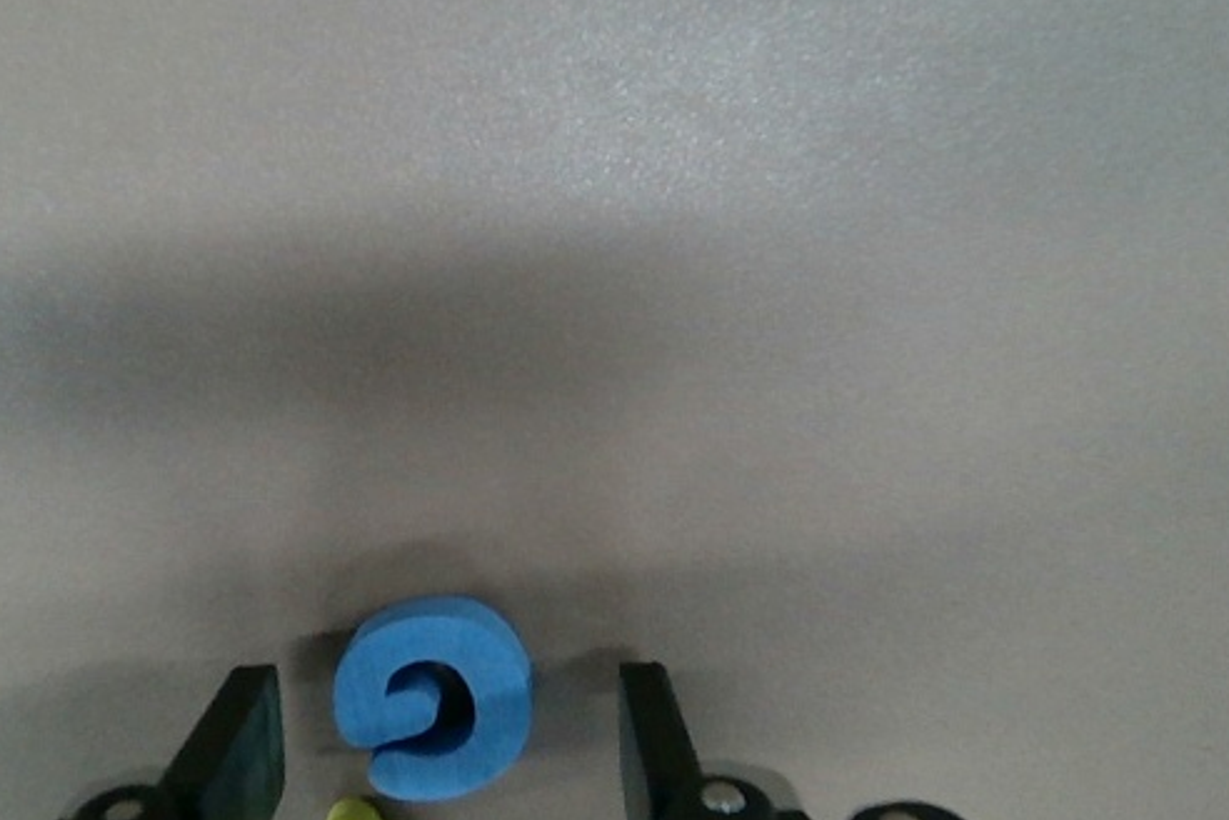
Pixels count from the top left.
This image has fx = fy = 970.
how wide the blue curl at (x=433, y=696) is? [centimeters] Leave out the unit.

3.2

